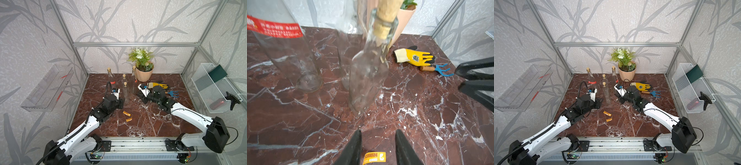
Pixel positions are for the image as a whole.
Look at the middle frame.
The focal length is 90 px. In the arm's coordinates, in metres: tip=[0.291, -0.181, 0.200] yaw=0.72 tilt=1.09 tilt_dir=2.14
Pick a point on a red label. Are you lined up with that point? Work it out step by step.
Red label: pixel (274, 29)
Spot straight below the gripper: (358, 143)
Offset right in the picture ≈ -0.155 m
Offset up in the picture ≈ 0.123 m
Picture right, in the arm's axes = (cos(yaw), sin(yaw)) = (cos(0.72), sin(0.72)) = (0.752, 0.659)
Picture up, in the arm's axes = (-sin(yaw), cos(yaw)) = (-0.659, 0.752)
Move = offset right × picture right + offset up × picture up = -0.155 × (0.752, 0.659) + 0.123 × (-0.659, 0.752) = (-0.198, -0.010) m
Goal = tip + move = (0.291, -0.181) + (-0.198, -0.010) = (0.093, -0.191) m
Length of the move = √((-0.198)² + (-0.010)²) = 0.198 m
Lined up (within 0.02 m)? 0.198 ≥ 0.02, so no
